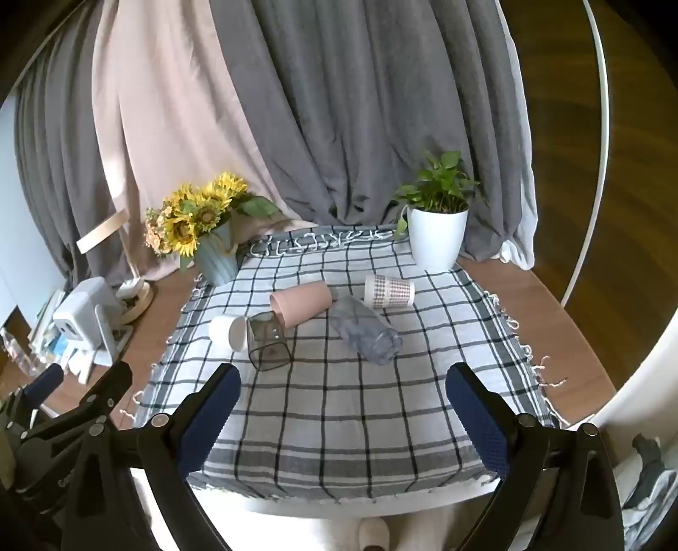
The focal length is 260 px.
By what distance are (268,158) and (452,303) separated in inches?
23.74

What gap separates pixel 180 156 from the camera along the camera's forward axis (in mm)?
540

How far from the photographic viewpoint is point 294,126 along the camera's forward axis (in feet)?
1.691

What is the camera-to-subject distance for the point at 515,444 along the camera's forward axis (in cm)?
5.4

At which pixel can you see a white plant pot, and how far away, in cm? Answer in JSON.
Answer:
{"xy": [437, 240], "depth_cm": 53.1}

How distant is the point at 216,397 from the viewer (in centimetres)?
8.3

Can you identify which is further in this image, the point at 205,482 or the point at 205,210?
the point at 205,210

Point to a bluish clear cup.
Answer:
[365, 329]

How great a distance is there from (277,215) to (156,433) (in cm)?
72.3

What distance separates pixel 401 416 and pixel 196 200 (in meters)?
0.576

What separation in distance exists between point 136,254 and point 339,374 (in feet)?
2.623

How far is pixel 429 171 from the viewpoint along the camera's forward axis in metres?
0.460

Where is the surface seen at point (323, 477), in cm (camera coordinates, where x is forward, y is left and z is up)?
(27.1, 2.4, -23.8)

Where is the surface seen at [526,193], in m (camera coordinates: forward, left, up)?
(0.497, -0.457, 0.243)

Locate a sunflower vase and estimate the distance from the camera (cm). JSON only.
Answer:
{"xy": [216, 259], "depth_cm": 59.6}

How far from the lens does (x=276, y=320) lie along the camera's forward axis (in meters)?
0.466

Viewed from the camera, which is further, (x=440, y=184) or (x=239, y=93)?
(x=239, y=93)

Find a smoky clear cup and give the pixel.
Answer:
[268, 341]

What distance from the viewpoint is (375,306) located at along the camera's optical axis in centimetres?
48.9

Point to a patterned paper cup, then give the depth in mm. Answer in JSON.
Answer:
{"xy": [390, 290], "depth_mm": 476}

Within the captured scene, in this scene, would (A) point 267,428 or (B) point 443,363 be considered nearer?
(A) point 267,428

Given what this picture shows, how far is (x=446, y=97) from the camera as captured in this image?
16.88 inches

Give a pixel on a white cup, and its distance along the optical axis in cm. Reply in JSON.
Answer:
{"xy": [228, 332], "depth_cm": 41.9}
